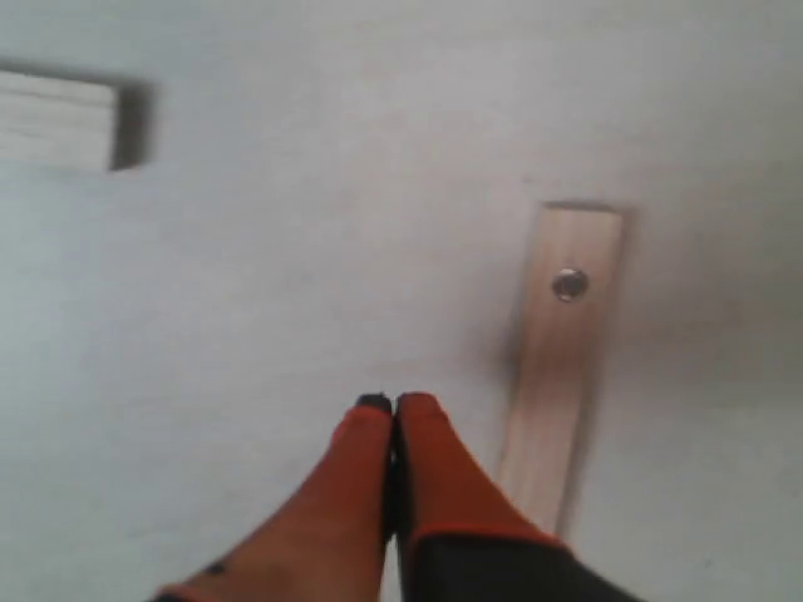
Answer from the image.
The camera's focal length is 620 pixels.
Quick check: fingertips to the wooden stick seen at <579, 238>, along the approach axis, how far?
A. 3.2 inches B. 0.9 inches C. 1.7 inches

C

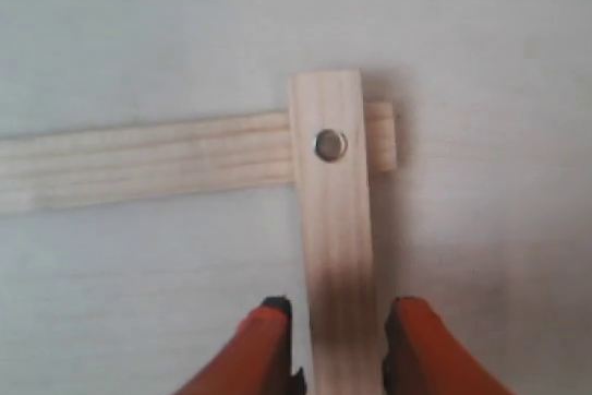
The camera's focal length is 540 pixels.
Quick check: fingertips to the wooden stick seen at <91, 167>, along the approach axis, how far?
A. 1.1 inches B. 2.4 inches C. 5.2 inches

A

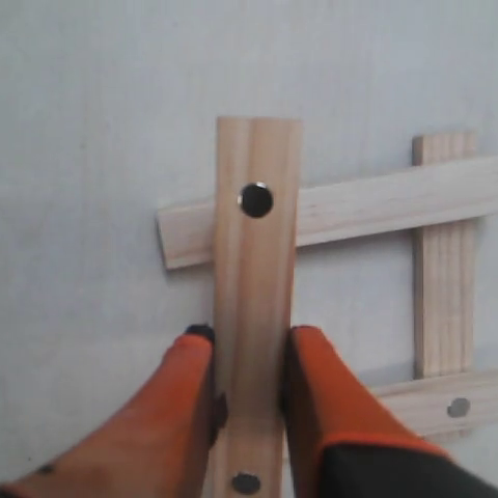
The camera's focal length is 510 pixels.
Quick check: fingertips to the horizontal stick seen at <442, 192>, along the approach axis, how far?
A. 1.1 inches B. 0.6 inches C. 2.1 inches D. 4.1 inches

C

